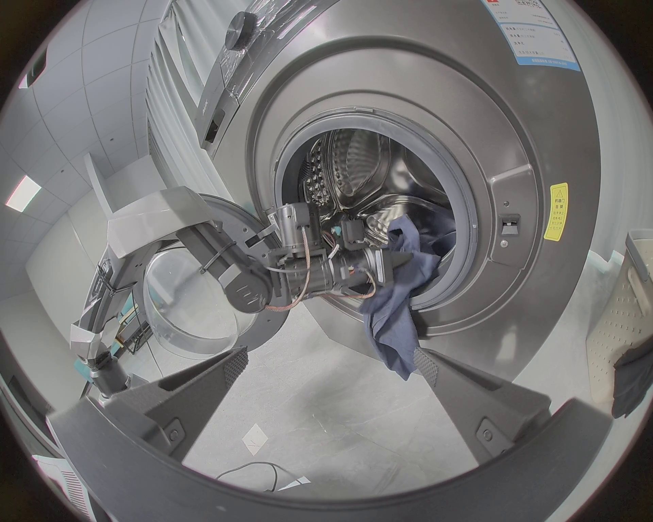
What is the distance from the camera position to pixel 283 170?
0.248 metres

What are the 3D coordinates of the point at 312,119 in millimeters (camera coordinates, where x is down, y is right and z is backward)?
(-164, -18, -172)

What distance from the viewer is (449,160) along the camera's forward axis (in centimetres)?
12.3

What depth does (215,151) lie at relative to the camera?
1.020 feet

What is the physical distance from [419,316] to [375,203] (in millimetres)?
364

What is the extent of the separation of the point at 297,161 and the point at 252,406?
807 millimetres

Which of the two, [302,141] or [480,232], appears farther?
[302,141]

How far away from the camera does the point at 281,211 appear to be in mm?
210

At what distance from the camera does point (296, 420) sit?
43.9cm

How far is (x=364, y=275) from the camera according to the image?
23.7cm

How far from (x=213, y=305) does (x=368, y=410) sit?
511 millimetres

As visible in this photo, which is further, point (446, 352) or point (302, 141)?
point (446, 352)

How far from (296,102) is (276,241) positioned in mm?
274

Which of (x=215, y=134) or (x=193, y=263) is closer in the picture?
(x=215, y=134)

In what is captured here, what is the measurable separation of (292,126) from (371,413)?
66.0cm

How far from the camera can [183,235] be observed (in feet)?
0.562

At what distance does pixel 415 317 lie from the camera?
11.32 inches

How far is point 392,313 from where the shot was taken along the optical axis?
273mm

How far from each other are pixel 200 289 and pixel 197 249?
0.811 feet

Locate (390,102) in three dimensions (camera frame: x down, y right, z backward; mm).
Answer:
(-145, 58, -122)

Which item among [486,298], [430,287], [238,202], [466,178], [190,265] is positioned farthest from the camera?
[238,202]

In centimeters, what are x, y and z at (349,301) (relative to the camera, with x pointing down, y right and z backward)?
(9.2, 5.1, -38.5)

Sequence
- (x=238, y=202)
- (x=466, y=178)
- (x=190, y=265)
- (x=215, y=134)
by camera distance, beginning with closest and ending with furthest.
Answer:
1. (x=466, y=178)
2. (x=215, y=134)
3. (x=190, y=265)
4. (x=238, y=202)
